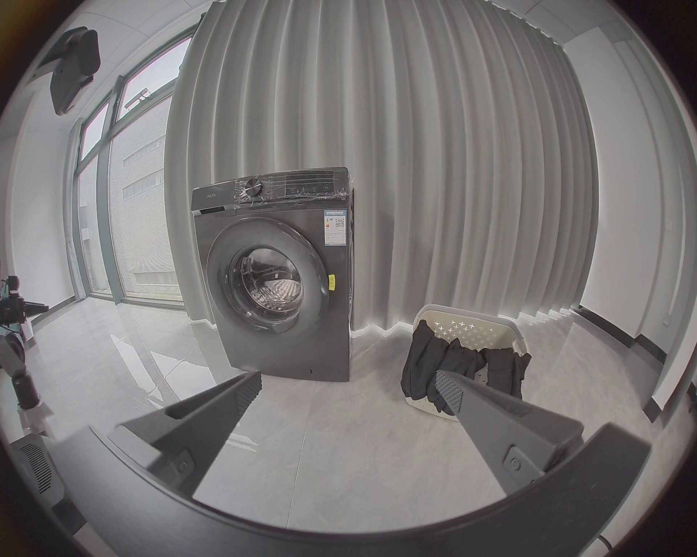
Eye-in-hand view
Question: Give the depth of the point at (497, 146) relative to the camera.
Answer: 77.4 centimeters or so.

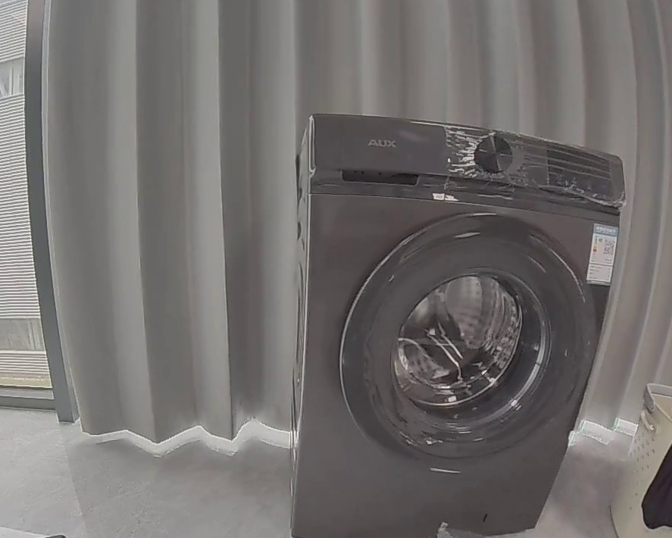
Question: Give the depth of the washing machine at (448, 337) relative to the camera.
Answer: 78.5 centimeters or so.

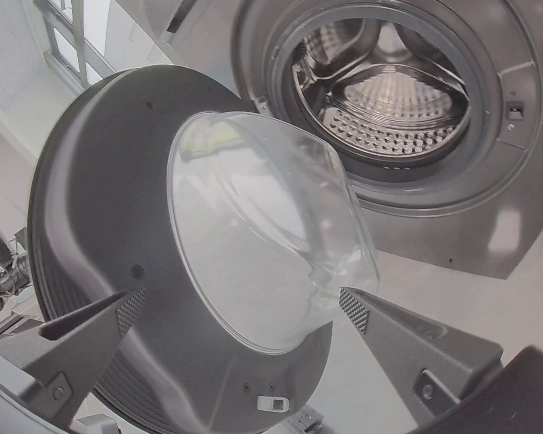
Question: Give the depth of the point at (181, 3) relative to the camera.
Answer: 19.5 centimeters or so.

